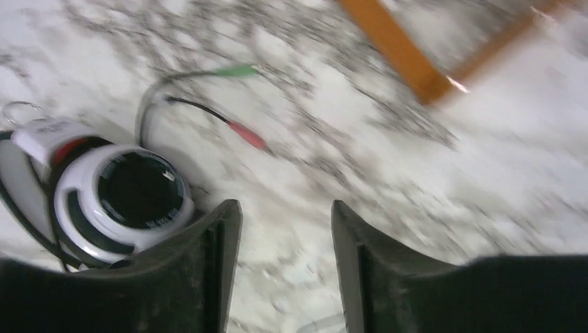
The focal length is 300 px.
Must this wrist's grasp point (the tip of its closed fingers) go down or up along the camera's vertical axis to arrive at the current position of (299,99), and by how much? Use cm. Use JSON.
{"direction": "up", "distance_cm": 7.6}

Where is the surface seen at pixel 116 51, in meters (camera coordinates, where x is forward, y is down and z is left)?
(0.266, -0.104, 0.160)

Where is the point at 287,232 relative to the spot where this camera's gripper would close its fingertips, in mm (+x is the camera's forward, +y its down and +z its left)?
(138, 43, 3)

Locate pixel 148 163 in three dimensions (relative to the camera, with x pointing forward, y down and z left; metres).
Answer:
(0.237, -0.004, 0.116)

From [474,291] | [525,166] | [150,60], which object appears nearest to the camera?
[474,291]

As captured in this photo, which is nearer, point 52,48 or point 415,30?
point 415,30

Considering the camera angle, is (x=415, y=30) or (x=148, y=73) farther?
(x=148, y=73)

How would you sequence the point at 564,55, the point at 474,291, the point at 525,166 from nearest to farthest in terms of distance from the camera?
1. the point at 474,291
2. the point at 564,55
3. the point at 525,166

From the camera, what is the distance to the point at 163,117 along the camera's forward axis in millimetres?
276

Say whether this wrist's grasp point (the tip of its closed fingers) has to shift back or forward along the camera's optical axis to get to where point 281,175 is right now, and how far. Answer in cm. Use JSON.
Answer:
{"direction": "forward", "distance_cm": 12.3}

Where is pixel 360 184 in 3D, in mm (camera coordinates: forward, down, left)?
(263, 15, -56)

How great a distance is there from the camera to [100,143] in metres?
0.239

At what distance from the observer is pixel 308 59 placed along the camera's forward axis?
0.241 m

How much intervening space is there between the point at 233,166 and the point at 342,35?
145 mm

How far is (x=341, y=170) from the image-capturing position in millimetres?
262

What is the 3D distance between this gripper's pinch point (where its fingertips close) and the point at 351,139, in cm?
12.4

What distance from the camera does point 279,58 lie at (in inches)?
9.63

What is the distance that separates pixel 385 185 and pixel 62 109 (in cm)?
31.6

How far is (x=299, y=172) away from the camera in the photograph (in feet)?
0.881

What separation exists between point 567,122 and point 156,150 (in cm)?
34.3

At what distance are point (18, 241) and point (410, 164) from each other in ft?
1.457

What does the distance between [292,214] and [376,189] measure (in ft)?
0.261

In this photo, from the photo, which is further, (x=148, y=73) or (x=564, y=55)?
(x=148, y=73)

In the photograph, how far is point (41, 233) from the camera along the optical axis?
0.991 ft

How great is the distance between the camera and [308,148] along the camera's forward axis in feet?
0.857

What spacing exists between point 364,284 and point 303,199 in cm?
20.0

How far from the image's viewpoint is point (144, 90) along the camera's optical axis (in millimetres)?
272
